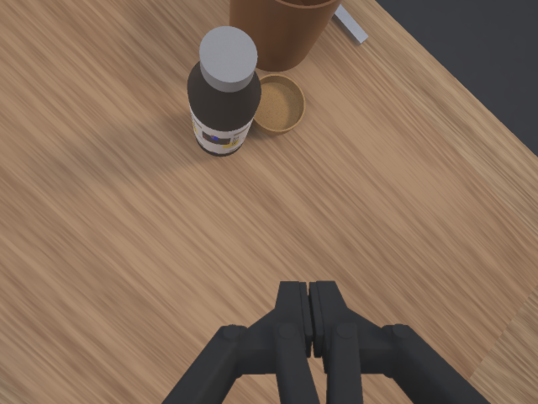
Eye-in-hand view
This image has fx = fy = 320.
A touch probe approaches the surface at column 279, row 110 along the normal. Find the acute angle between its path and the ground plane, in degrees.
~90°
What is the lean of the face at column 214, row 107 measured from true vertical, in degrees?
~21°
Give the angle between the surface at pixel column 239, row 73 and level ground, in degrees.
~0°
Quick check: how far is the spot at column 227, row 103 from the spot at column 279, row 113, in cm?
~13.7 cm
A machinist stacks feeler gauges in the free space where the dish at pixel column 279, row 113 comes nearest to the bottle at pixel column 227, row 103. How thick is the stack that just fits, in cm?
~0.7 cm
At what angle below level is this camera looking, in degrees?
~79°
